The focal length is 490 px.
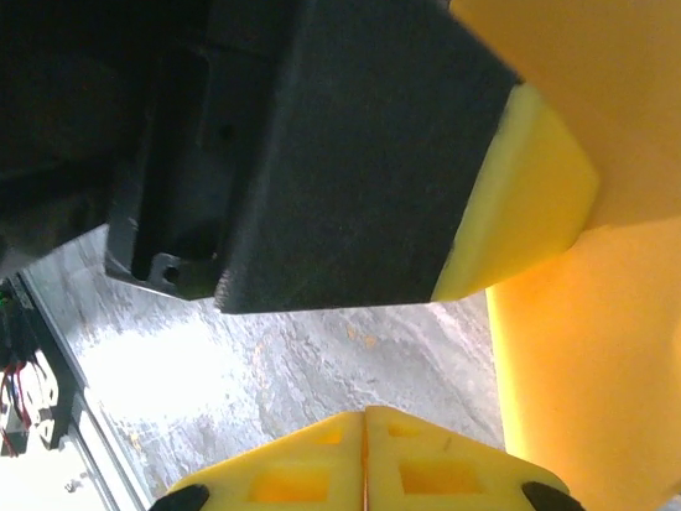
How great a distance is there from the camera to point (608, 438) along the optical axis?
0.098 meters

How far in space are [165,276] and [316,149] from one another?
0.113ft

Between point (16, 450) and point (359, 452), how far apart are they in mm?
390

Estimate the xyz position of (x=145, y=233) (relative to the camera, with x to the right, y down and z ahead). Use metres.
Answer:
(-0.032, -0.004, 0.080)

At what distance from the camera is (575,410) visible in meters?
0.102

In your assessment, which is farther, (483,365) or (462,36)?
(483,365)

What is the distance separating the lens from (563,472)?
0.105 metres

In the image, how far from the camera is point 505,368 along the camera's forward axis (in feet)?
0.367

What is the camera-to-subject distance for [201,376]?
0.687ft

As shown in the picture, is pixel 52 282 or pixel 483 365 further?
pixel 52 282

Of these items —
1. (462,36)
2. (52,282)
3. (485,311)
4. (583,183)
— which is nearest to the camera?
(462,36)

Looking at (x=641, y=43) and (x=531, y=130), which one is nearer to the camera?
(x=531, y=130)

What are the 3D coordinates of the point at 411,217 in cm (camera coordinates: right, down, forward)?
(1.0, -0.6, 7.0)

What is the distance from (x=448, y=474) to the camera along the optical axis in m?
0.072

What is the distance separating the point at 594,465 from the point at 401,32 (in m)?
0.095

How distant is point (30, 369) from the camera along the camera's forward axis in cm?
35.2

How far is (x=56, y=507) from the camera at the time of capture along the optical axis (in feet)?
1.227

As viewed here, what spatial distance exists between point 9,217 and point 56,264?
0.970 ft

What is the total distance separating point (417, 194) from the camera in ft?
0.228

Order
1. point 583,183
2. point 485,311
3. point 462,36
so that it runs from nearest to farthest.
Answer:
point 462,36
point 583,183
point 485,311

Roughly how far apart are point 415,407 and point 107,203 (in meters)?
0.093

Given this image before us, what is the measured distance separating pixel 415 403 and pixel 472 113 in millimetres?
90

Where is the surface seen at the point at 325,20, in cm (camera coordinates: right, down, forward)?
(-0.2, -3.0, 6.1)
